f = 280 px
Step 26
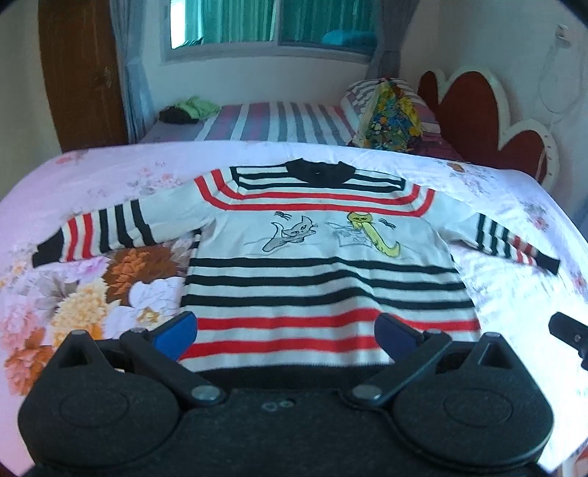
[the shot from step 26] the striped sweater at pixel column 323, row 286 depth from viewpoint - 35.6 centimetres
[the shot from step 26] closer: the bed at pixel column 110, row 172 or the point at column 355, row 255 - The point at column 355, row 255
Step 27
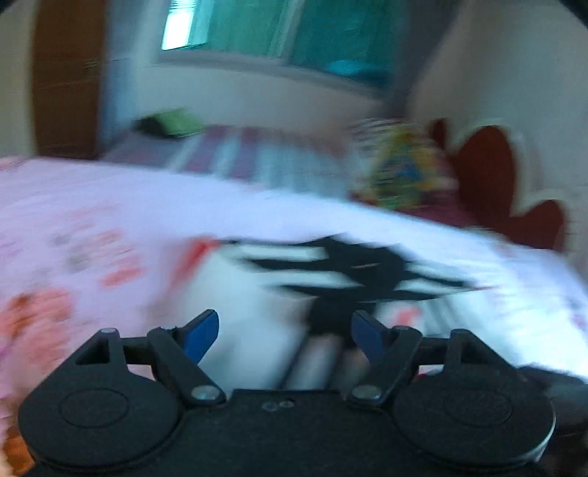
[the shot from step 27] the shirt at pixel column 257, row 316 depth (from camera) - 24.9 centimetres
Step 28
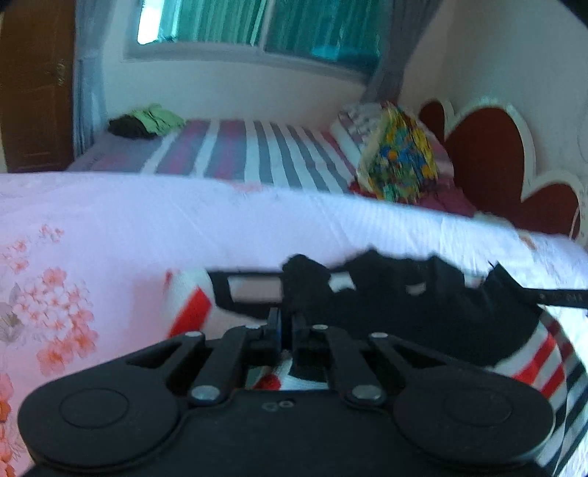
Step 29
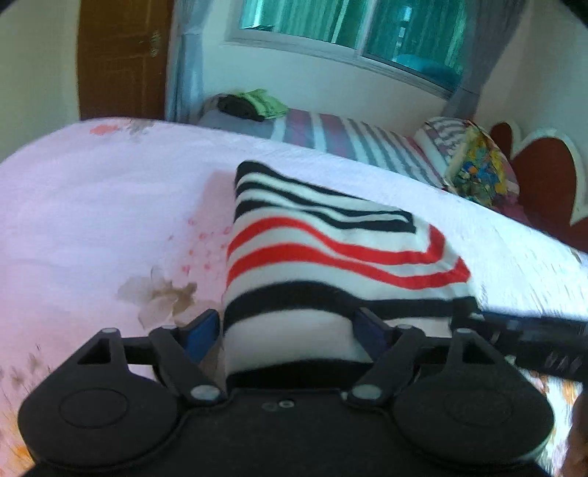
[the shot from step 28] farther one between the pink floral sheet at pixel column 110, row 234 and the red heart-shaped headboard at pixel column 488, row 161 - The red heart-shaped headboard
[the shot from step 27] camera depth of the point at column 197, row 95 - 145.9 centimetres
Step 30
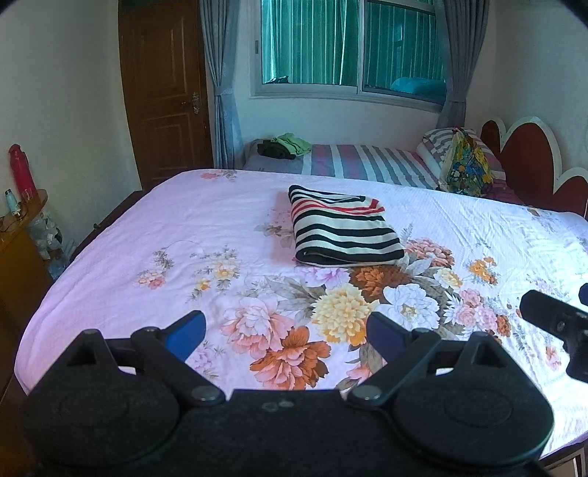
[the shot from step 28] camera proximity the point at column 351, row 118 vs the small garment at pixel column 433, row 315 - The small garment at pixel column 433, row 315
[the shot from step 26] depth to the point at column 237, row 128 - 143.8 centimetres
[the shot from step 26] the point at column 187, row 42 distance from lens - 149.0 centimetres
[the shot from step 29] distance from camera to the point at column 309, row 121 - 138.6 centimetres
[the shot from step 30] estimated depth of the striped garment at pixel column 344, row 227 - 38.8 centimetres
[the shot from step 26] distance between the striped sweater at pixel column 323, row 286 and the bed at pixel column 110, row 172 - 59.8 centimetres
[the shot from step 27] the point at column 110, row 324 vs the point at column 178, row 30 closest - The point at column 110, row 324
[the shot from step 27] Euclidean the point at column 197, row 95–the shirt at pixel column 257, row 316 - 169.0 centimetres
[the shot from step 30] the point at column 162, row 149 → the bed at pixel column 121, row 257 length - 230.5 centimetres
